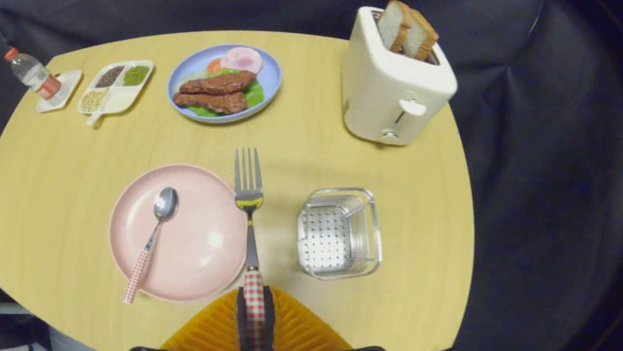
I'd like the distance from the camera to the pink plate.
Approximately 290 millimeters
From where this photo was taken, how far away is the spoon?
Approximately 282 millimeters
